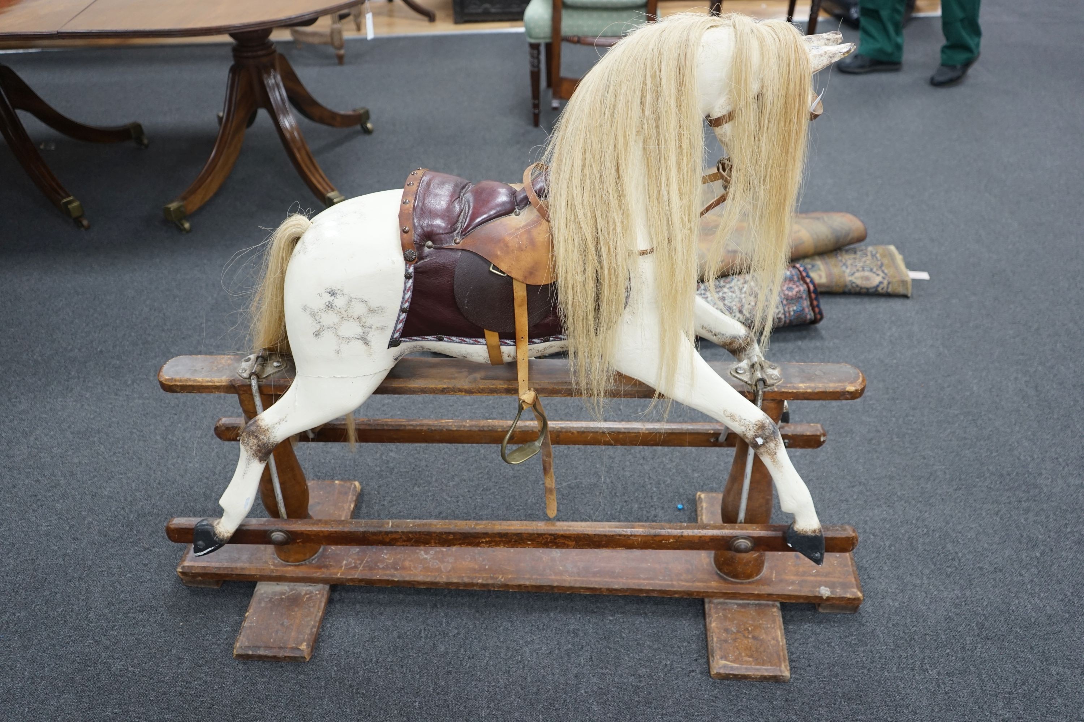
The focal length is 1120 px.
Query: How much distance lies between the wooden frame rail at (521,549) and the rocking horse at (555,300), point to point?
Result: Around 0.6 m.
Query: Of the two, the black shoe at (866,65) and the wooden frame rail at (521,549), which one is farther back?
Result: The black shoe.
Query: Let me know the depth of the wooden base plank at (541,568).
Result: Around 2.0 m.
